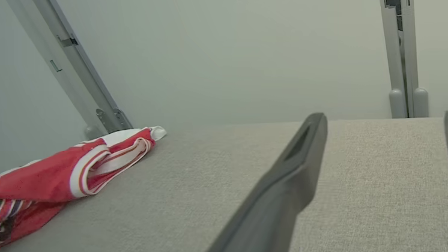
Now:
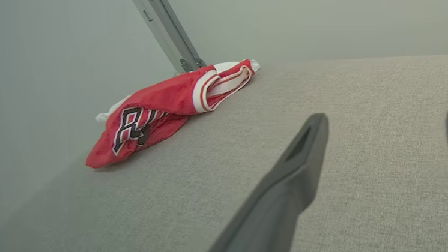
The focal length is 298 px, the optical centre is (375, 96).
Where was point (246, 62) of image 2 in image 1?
[145, 132]
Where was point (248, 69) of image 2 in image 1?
[146, 140]
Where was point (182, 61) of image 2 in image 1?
[99, 111]
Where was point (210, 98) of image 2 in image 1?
[93, 179]
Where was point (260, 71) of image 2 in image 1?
[165, 139]
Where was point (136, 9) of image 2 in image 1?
[41, 58]
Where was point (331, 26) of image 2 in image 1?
[262, 78]
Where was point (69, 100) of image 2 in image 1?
out of view
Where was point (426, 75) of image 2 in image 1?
[335, 151]
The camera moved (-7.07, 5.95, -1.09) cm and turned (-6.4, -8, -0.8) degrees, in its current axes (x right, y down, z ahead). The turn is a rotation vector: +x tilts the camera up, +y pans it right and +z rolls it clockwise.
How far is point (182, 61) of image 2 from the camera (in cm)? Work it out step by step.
In image 1: (99, 111)
Lens distortion: too large to triangulate
Depth by eye ≈ 104.8 cm
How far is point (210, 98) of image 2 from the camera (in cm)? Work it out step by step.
In image 1: (93, 179)
Lens distortion: too large to triangulate
Depth by eye ≈ 47.7 cm
